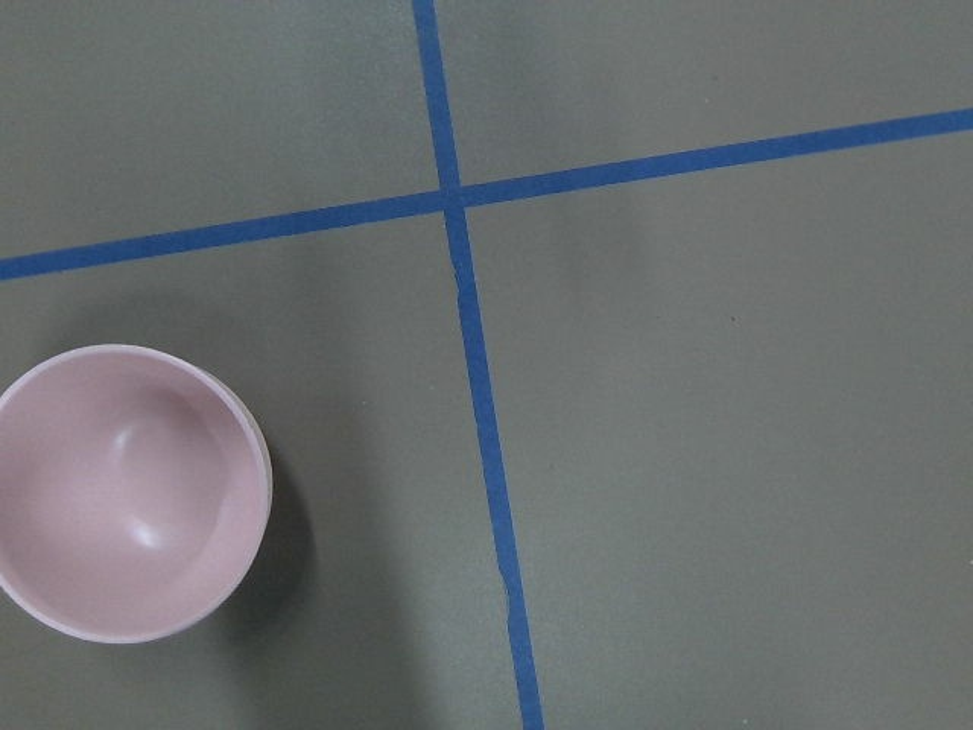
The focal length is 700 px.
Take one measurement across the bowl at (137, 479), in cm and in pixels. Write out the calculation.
Actual size ≈ 12.1 cm
Edge pixels: (136, 347), (136, 641)
Apparent size = 641 − 347 = 294 px
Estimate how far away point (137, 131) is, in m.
0.335
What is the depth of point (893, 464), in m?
0.347
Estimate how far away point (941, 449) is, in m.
0.347
